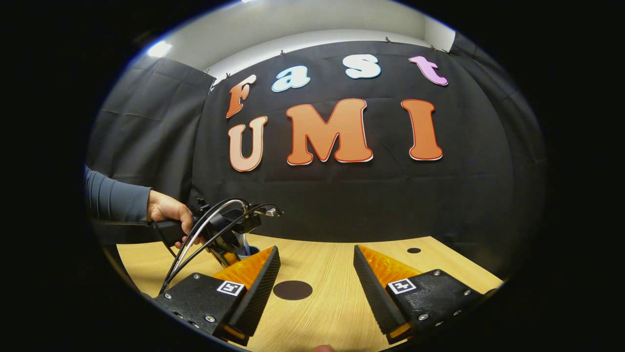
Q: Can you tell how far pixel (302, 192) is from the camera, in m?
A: Its depth is about 0.659 metres.
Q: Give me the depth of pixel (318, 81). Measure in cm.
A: Depth: 60.4 centimetres.
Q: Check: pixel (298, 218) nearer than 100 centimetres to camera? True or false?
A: true
